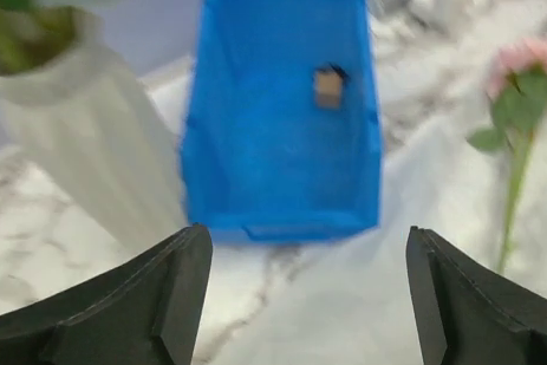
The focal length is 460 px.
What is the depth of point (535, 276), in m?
0.41
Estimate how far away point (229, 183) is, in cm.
45.4
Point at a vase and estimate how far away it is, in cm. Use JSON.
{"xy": [77, 145], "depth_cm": 25.6}
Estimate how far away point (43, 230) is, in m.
0.43
